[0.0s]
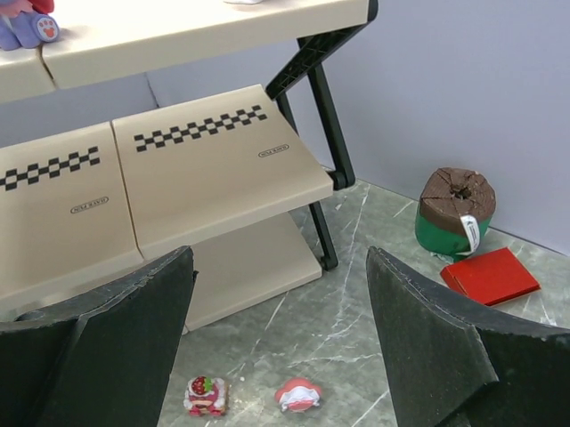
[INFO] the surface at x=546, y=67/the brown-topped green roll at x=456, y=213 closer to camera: The surface at x=546, y=67
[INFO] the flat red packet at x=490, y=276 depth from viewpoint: 57.1 centimetres
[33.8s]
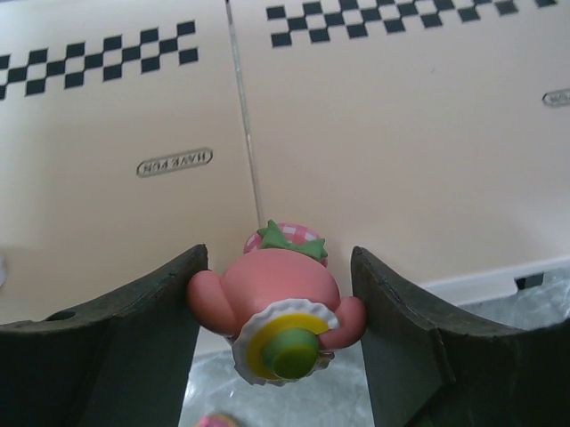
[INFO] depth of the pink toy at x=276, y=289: 10.2 centimetres
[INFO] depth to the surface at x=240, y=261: 11.6 centimetres
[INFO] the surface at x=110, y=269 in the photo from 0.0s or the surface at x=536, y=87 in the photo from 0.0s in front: The surface at x=110, y=269 in the photo from 0.0s
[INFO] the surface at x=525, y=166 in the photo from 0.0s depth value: 55.3 centimetres
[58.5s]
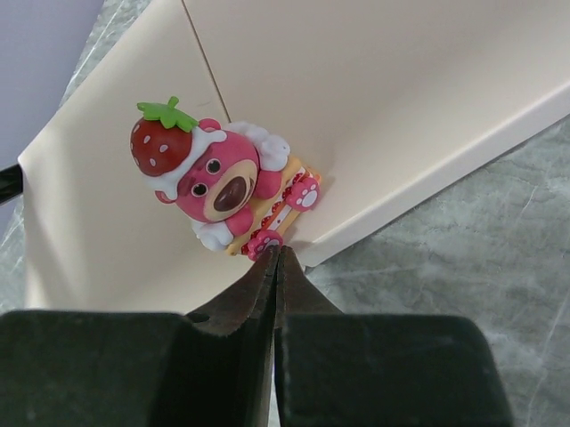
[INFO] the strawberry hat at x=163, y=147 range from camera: 10.9 centimetres
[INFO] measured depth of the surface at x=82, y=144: 27.9 centimetres
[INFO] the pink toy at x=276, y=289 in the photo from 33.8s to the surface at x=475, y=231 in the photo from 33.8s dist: 11.2 centimetres
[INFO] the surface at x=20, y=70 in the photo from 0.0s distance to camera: 20.3 centimetres
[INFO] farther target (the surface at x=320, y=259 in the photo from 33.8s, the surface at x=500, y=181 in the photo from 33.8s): The surface at x=500, y=181 in the photo from 33.8s
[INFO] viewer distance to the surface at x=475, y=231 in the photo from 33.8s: 16.5 centimetres
